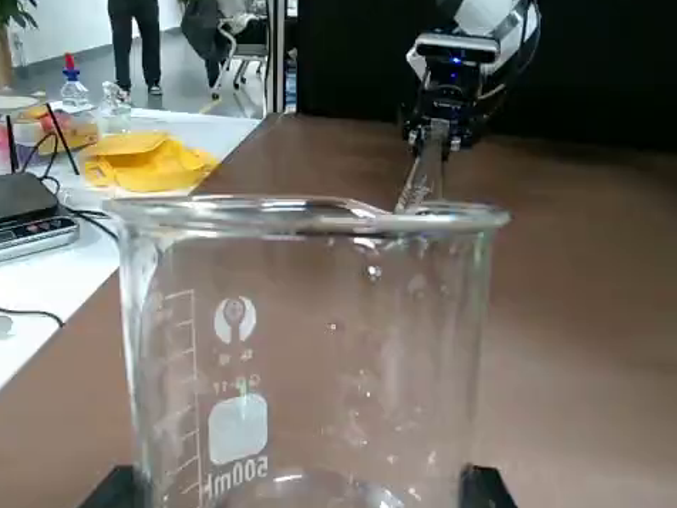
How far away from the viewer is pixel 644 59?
1.23 meters

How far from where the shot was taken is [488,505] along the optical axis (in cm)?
11.3

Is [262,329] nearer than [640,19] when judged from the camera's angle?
Yes

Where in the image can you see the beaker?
[307, 373]

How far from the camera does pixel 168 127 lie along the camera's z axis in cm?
124.5

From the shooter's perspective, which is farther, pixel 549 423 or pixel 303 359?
pixel 549 423

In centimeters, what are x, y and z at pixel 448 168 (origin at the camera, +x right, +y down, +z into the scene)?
(21.5, -16.5, 109.5)

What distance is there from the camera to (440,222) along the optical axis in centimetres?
14.4

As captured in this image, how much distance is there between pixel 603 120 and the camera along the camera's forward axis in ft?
4.28

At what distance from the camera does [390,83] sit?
4.381 ft

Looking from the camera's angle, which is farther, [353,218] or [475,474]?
[353,218]

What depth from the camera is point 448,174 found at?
42.05 inches

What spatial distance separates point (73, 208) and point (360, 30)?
30.64 inches

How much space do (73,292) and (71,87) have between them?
0.75 m

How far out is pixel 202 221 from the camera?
0.439ft

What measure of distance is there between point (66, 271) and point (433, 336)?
60.7 cm

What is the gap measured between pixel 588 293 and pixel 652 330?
8.8 cm

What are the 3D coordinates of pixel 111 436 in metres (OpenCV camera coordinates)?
(-0.181, 0.146, 0.429)
